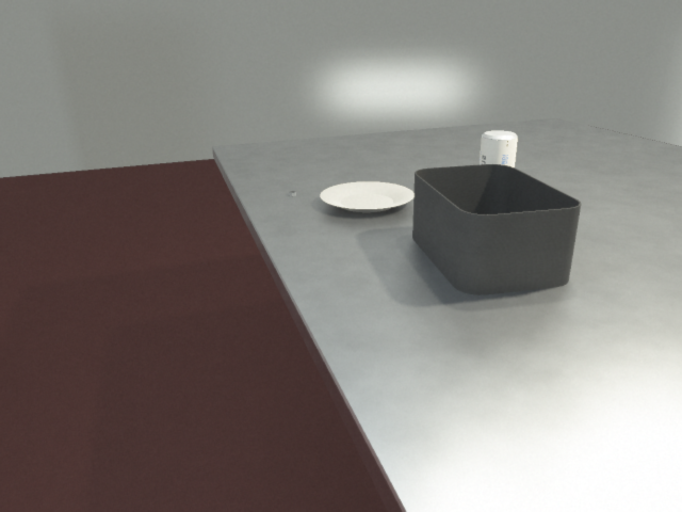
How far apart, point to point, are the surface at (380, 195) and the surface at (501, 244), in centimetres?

about 40.4 centimetres

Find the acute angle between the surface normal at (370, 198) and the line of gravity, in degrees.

about 1 degree

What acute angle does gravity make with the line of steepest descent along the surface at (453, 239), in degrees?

about 0 degrees

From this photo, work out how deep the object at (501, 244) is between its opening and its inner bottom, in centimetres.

about 9.6 centimetres

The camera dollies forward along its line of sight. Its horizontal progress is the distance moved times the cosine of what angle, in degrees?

about 23 degrees

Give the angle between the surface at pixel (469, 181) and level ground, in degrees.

about 90 degrees

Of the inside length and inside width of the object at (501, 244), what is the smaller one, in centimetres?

about 14.4 centimetres

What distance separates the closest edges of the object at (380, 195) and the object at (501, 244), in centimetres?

about 8.2 centimetres

